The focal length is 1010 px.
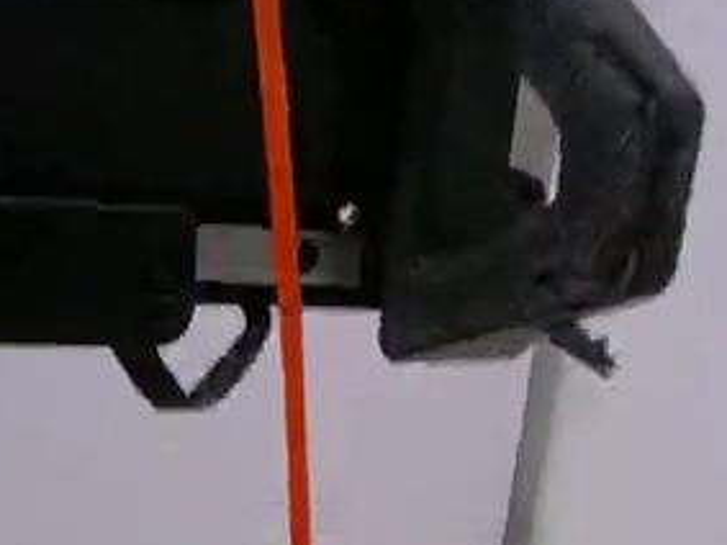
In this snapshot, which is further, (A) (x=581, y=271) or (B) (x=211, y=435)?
(B) (x=211, y=435)

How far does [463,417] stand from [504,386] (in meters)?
0.046

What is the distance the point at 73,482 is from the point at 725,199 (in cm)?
54.6

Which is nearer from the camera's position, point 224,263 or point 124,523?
point 224,263

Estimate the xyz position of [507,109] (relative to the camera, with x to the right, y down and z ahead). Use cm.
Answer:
(1.8, -2.0, 13.1)

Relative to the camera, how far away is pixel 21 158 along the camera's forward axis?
0.141 meters

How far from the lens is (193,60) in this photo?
0.145 m

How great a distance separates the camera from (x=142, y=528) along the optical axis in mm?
842

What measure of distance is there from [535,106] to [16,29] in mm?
69

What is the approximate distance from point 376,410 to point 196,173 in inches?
29.33

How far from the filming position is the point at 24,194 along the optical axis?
142 mm

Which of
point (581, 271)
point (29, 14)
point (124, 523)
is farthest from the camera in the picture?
point (124, 523)

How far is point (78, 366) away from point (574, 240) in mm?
746

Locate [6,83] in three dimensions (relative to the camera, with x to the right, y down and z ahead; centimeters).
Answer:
(-4.9, -2.5, 13.9)

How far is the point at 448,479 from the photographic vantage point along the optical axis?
0.921m

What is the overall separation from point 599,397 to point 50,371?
0.451m

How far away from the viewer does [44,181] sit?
14.3cm

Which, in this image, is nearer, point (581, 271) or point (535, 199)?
point (581, 271)

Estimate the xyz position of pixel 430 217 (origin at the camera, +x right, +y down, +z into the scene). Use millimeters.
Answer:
(9, -7, 137)

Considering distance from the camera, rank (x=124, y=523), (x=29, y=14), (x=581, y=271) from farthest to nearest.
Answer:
(x=124, y=523) > (x=29, y=14) > (x=581, y=271)

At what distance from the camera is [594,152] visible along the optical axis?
9.3cm

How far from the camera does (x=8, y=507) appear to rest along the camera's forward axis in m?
0.805

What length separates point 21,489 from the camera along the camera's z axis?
2.640 ft
